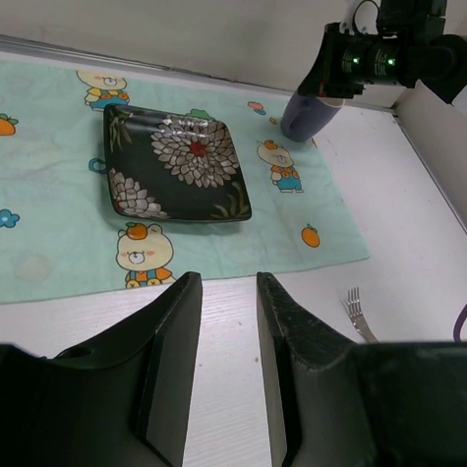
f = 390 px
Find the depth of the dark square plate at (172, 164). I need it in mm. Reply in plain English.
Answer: Measured from the camera, the dark square plate at (172, 164) is 547 millimeters away.
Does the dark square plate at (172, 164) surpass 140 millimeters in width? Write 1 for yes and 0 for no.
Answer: 1
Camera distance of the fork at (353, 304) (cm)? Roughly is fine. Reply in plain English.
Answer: The fork at (353, 304) appears at a camera distance of 56 centimeters.
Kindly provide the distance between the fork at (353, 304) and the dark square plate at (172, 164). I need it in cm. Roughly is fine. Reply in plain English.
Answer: The real-world distance between the fork at (353, 304) and the dark square plate at (172, 164) is approximately 33 centimeters.
